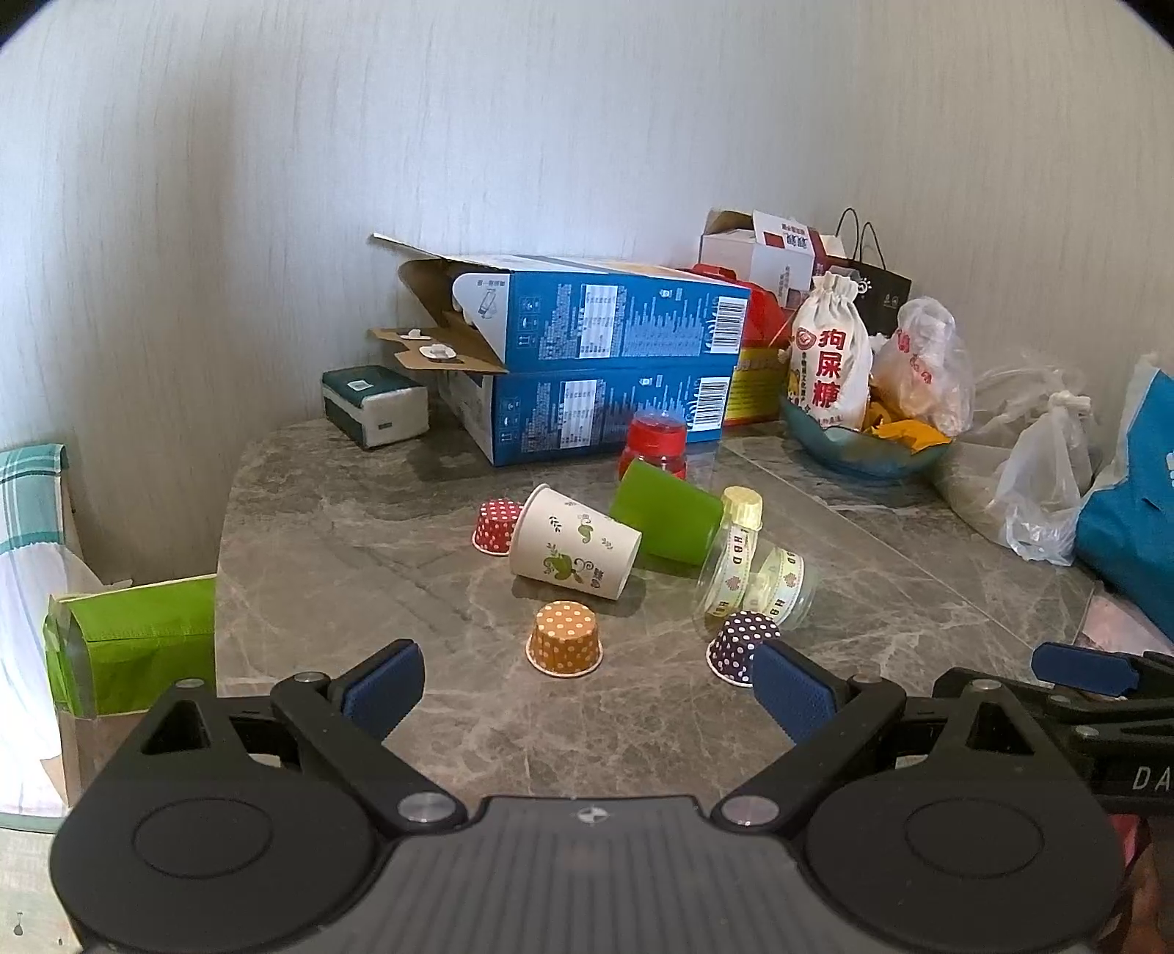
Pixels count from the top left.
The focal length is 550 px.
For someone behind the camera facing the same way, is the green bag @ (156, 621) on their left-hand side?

yes

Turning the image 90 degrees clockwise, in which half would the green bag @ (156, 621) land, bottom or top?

top

